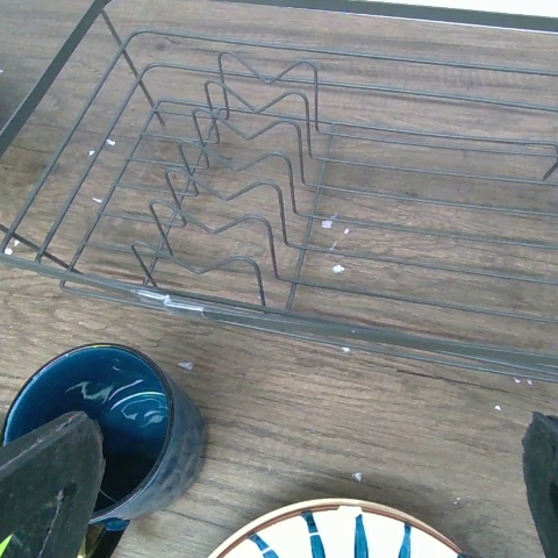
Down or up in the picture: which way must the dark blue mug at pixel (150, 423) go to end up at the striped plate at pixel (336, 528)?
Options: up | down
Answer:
down
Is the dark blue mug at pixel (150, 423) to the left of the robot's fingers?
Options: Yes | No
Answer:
Yes
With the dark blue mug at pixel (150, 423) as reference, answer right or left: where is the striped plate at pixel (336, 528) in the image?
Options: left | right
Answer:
right
